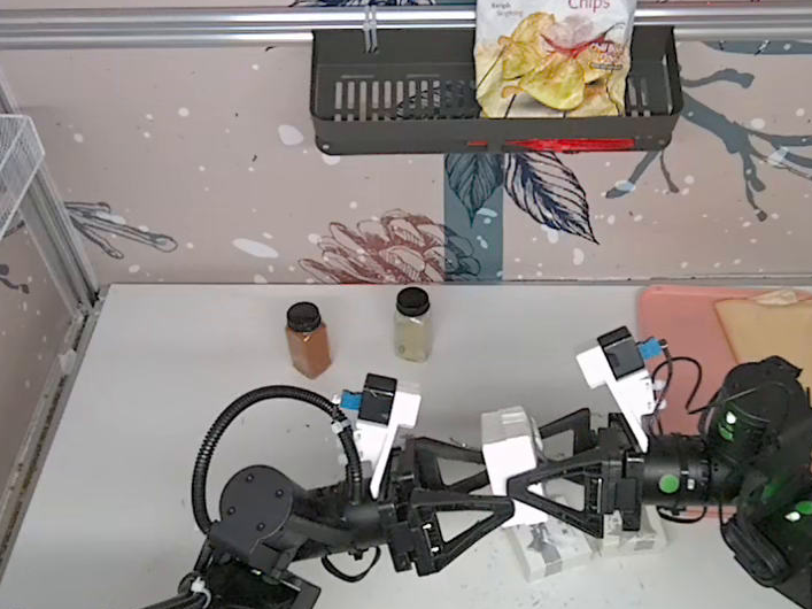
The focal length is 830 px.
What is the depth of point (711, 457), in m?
0.65
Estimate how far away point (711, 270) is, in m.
1.27
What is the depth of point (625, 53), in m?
0.89
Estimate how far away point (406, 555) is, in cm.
65.2
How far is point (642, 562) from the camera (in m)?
0.94
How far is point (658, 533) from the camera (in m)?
0.94
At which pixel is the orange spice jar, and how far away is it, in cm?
(311, 347), 109.5 cm
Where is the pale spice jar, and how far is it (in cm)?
(412, 322), 108.7 cm
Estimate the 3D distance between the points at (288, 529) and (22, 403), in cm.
70.4
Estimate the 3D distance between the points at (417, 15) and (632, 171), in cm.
37.7
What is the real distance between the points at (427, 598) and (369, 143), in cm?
50.6
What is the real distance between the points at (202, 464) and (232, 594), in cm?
11.4
